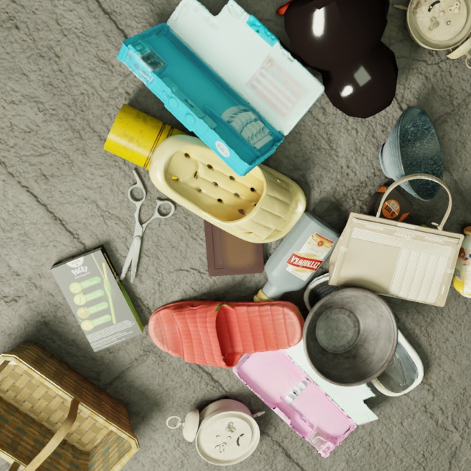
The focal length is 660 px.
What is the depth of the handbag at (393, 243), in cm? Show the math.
Edges: (333, 250), (460, 250)
Real span parallel to the image plane ≈ 18.2 cm
Span in pixels = 460 − 333 = 127 px
Depth = focal length × real span / span in pixels = 660 × 18.2 / 127 = 94.6 cm
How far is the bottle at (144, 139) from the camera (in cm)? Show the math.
Edges: (123, 104), (186, 134)
Real span parallel to the image plane ≈ 9.7 cm
Span in pixels = √((186 − 123)² + (134 − 104)²) = 70 px
Depth = focal length × real span / span in pixels = 660 × 9.7 / 70 = 91.5 cm
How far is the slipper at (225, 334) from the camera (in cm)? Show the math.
Edges: (147, 331), (302, 331)
Real span parallel to the image plane ≈ 23.5 cm
Span in pixels = 302 − 147 = 155 px
Depth = focal length × real span / span in pixels = 660 × 23.5 / 155 = 100.1 cm
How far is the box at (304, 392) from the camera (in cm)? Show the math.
Edges: (247, 354), (342, 442)
Real span parallel to the image plane ≈ 21.2 cm
Span in pixels = √((342 − 247)² + (442 − 354)²) = 129 px
Depth = focal length × real span / span in pixels = 660 × 21.2 / 129 = 108.5 cm
